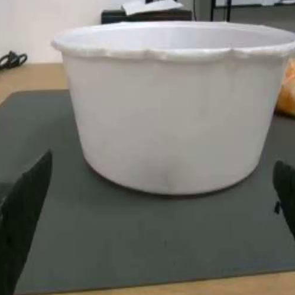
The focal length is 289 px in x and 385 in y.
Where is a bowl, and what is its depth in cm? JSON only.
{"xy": [175, 103], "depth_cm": 20.8}
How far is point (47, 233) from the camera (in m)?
0.216
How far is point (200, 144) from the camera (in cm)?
22.5
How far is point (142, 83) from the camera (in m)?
0.203
